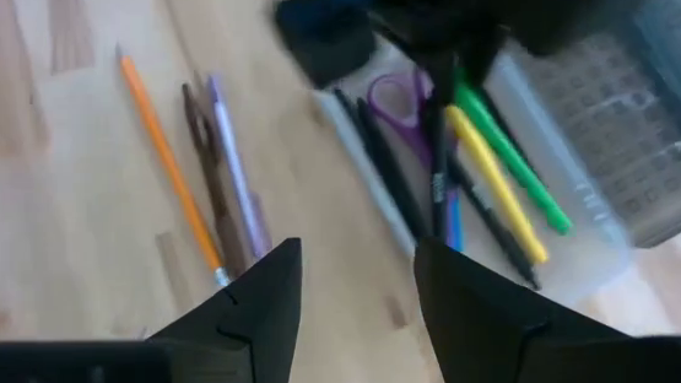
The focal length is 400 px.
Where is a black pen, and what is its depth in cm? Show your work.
Pixel: (458, 176)
Edge pixels: (446, 159), (539, 288)
Size in the image = √((539 − 446)² + (288 − 159)²) = 159 px
True size ≈ 10.6 cm
Distance = focal length × true size / size in the image = 400 × 10.6 / 159 = 26.7 cm
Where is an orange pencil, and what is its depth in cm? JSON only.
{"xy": [136, 86], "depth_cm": 26.5}
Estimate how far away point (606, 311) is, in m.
0.276
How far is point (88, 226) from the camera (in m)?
0.244
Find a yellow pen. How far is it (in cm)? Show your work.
Pixel: (476, 149)
Edge pixels: (452, 106), (543, 262)
Size in the image = √((543 − 452)² + (262 − 106)²) = 181 px
True size ≈ 12.2 cm
Distance = focal length × true size / size in the image = 400 × 12.2 / 181 = 27.0 cm
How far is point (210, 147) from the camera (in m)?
0.262
